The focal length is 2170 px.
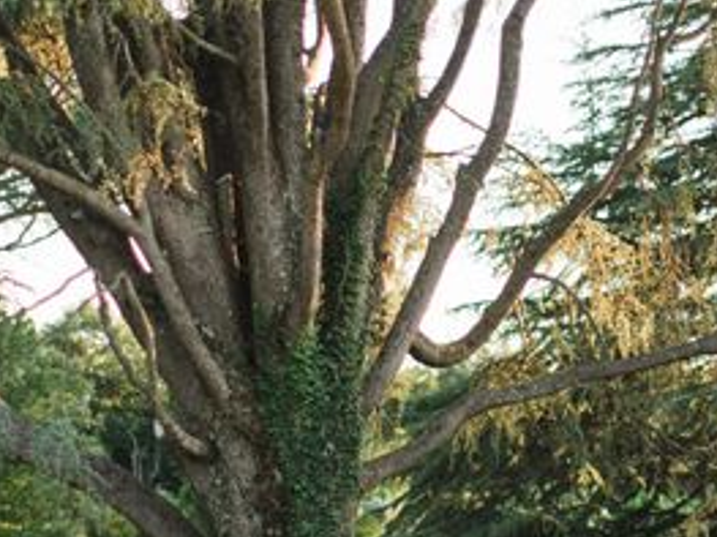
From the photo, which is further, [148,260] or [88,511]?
[88,511]

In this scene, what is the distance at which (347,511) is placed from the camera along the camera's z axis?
1363 cm

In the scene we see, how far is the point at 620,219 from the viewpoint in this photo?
36390 millimetres

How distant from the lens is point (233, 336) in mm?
13923

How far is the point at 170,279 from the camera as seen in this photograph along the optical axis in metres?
13.1

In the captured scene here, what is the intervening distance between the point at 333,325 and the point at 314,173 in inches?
39.8

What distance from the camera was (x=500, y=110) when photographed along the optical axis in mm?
14269

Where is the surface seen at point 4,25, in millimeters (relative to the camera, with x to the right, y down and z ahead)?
(-2113, -1450, 13161)

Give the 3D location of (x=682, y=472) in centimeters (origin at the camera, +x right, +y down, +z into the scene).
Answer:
(539, 340, 3572)

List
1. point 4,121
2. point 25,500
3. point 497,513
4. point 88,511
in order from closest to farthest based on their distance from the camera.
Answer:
point 4,121, point 88,511, point 497,513, point 25,500

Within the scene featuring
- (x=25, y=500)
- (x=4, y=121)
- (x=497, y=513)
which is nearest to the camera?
(x=4, y=121)

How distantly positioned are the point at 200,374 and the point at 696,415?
14076mm

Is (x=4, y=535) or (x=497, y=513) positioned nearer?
(x=497, y=513)

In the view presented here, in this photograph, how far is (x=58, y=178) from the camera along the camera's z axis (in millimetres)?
12514

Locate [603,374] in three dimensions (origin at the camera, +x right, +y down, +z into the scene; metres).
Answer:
(1.62, 0.70, 14.25)

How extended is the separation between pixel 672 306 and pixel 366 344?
244cm

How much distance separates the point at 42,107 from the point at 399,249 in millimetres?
3256

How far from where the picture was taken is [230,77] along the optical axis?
1436 cm

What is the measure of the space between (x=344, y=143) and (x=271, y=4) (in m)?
1.01

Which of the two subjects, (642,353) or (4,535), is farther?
(4,535)

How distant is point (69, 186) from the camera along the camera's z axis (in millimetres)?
12619

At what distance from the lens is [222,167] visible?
14.4 m

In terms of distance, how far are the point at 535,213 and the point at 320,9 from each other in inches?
130
